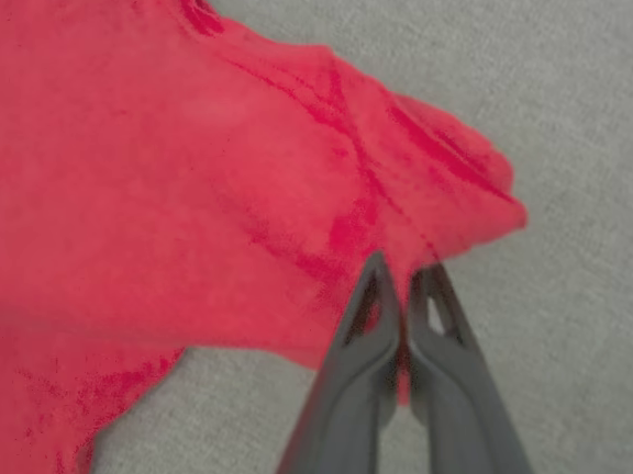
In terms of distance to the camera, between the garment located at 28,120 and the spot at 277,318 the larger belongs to the garment located at 28,120.
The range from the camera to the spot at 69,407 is 200 millimeters.
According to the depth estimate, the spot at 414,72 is 223 millimeters from the camera.
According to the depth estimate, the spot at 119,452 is 198 millimeters from the camera.
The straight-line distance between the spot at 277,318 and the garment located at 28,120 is 121 millimeters.
